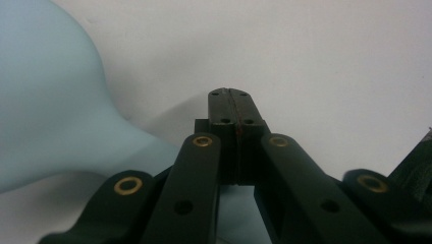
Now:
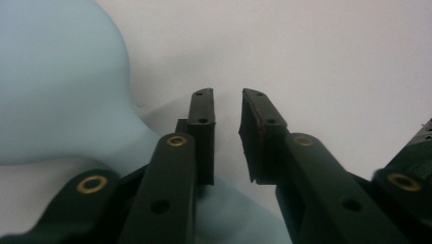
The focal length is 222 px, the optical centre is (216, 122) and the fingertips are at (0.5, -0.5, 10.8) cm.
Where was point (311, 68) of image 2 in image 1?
[311, 71]
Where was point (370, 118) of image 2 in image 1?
[374, 123]
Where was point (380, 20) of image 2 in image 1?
[383, 18]
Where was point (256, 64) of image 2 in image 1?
[251, 68]
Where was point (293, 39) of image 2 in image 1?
[291, 39]
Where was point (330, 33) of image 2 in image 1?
[331, 32]
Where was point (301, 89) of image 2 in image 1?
[300, 94]
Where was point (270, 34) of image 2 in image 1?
[266, 34]
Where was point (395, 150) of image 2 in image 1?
[400, 157]
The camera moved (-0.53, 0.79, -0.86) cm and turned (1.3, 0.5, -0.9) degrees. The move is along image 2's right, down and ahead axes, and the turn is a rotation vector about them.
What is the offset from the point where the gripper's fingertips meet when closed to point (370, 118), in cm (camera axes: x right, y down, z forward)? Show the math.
In image 1: (374, 123)
Lens distortion: small
Without the rotation = (374, 123) rotated by (-1.3, -0.5, 0.9) degrees = (371, 130)
Shift in y = 130 − 118 = 12 px
Pixels from centre = 130 − 122 = 8 px
Depth = (focal length × move down − pixels from centre × move ahead) / shift = (222 × 0.79 − 8 × (-0.86)) / 12 = (175.38 − (-6.88)) / 12 = 182.26 / 12 = 15.2 cm
Right of the camera ≈ 10.7 cm
Down from the camera ≈ -0.3 cm
Offset = (right, down, depth) − fingertips = (10.7, -0.3, 15.2) − (0.5, -0.5, 10.8) = (10.2, 0.2, 4.4) cm
If I closed now, would that point be between the fingertips? no
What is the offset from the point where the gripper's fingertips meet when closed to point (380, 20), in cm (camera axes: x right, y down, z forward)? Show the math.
In image 1: (383, 18)
Lens distortion: small
Without the rotation = (383, 18) rotated by (-1.3, -0.5, 0.9) degrees = (380, 27)
Shift in y = 27 − 20 = 7 px, too small to triangulate
Depth by eye ≈ 17.9 cm
Right of the camera ≈ 13.4 cm
Down from the camera ≈ -8.3 cm
Offset = (right, down, depth) − fingertips = (13.4, -8.3, 17.9) − (0.5, -0.5, 10.8) = (12.9, -7.8, 7.1) cm
If I closed now, would that point be between the fingertips? no
